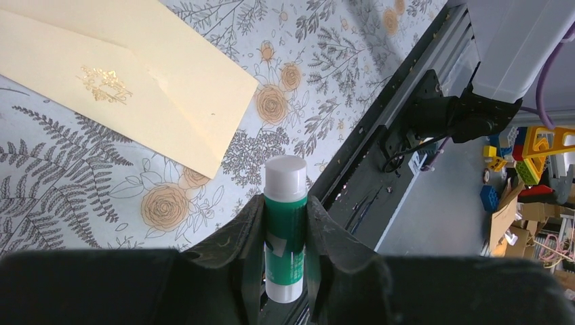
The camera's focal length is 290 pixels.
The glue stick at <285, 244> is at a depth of 131 millimeters.
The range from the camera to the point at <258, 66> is 299 millimeters.
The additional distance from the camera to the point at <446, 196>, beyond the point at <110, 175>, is 360 millimeters.
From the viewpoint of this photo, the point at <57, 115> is 200 millimeters away.
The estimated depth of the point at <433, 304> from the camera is 30 millimeters.
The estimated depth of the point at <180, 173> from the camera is 255 millimeters.
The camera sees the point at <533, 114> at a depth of 675 millimeters.
